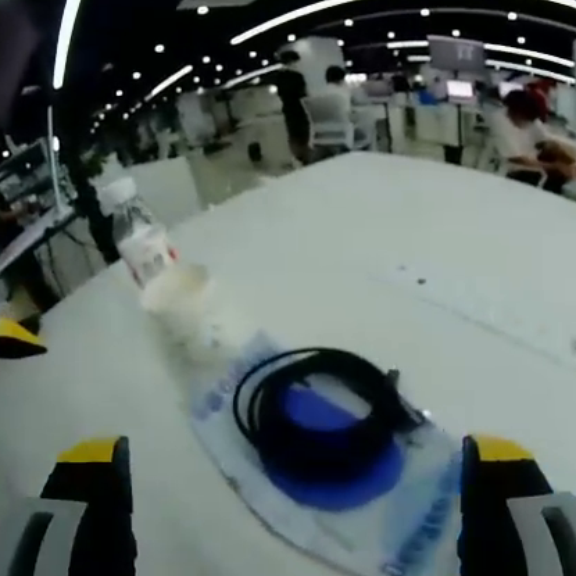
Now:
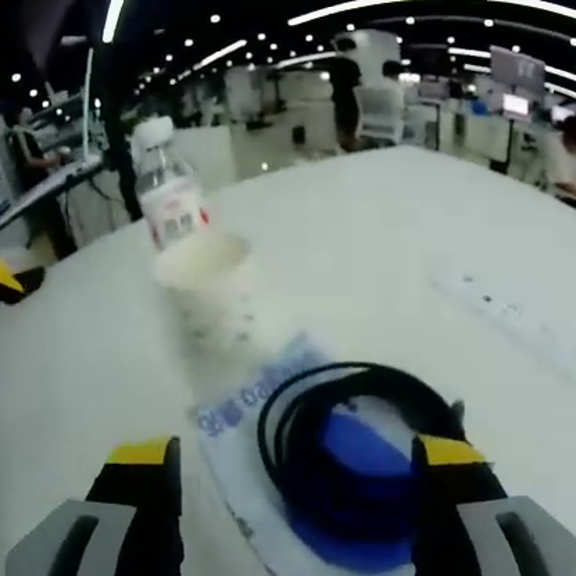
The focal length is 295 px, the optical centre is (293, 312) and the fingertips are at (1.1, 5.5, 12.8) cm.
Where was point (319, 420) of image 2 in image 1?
[279, 396]
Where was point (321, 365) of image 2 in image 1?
[277, 354]
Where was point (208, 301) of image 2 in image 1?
[184, 318]
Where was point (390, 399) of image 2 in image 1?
[337, 374]
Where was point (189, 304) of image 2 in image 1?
[171, 322]
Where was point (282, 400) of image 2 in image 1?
[249, 385]
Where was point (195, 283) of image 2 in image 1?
[172, 307]
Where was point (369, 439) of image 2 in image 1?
[321, 405]
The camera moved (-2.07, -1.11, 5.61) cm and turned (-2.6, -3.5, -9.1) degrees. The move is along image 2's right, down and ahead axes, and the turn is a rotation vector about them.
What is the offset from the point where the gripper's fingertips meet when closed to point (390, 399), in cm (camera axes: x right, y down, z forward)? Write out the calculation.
Match in image 1: (337, 374)
Lens distortion: too large to triangulate
Depth by eye ~ 16.9 cm
Right of the camera ~ 6.0 cm
Down from the camera ~ 5.3 cm
From the fingertips = (right, down, depth) - fingertips = (6.0, 5.3, 16.9) - (1.1, 5.5, 12.8) = (4.9, -0.2, 4.1) cm
Is that point where the fingertips would close? no
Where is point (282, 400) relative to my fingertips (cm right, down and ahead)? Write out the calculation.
Match in image 1: (249, 385)
Lens distortion: small
Corrected for the turn = (249, 385) rotated by (2.6, 3.5, 9.1) degrees = (258, 364)
Parallax in y = 364 - 400 = -36 px
Pixels from centre = 364 - 312 = 52 px
Depth = (focal length * move down - pixels from centre * move ahead) / parallax = (295 * (-1.11) - 52 * 5.61) / (-36) = (-327.45 - 291.72) / (-36) = -619.17 / (-36) = 17.2 cm
Right of the camera ~ -0.7 cm
Down from the camera ~ 5.3 cm
From the fingertips = (right, down, depth) - fingertips = (-0.7, 5.3, 17.2) - (1.1, 5.5, 12.8) = (-1.8, -0.2, 4.4) cm
Is that point where the fingertips would close? no
